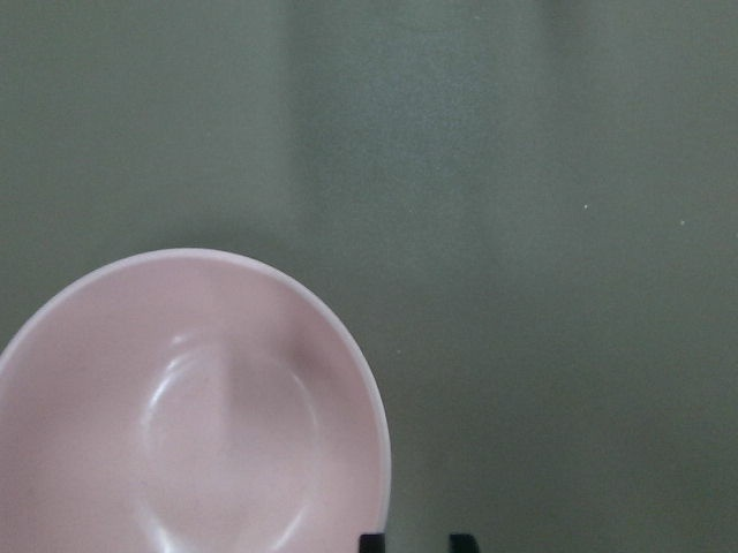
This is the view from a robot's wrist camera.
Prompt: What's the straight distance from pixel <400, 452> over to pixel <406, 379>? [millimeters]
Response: I get 28 mm.

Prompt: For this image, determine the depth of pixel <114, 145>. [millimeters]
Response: Somewhere near 249 mm.

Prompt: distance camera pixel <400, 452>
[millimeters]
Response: 212 mm or so.

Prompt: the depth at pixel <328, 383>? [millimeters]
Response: Roughly 207 mm from the viewpoint.

